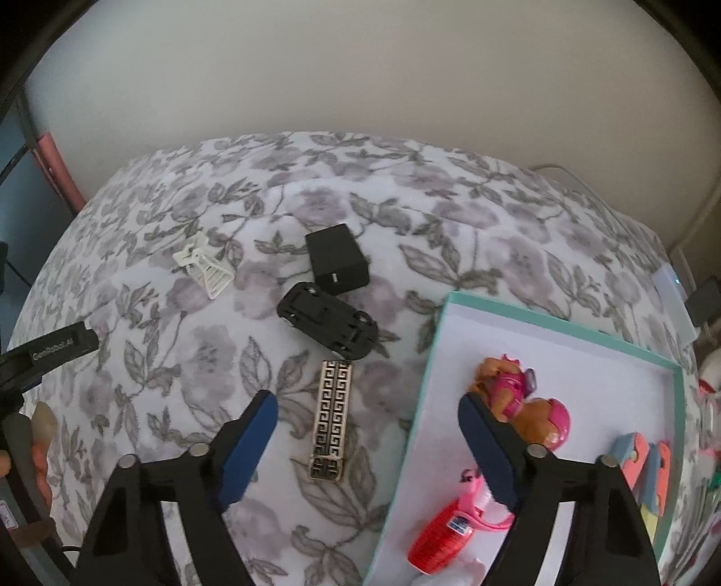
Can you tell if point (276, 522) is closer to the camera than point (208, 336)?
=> yes
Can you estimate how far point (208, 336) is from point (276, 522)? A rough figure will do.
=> 160 millimetres
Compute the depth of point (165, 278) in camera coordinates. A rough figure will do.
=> 246 millimetres
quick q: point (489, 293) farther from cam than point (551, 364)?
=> yes
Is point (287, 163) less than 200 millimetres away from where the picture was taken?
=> no
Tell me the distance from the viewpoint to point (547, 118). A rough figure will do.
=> 264 millimetres
